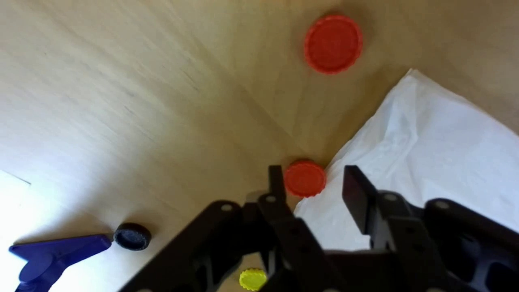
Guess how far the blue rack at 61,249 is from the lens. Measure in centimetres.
Around 26.5 centimetres.

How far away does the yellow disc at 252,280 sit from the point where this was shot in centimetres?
That's 30.7 centimetres.

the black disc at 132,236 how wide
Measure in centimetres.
Best guess: 3.1 centimetres.

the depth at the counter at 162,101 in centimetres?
The camera is 19.6 centimetres from the counter at 162,101.

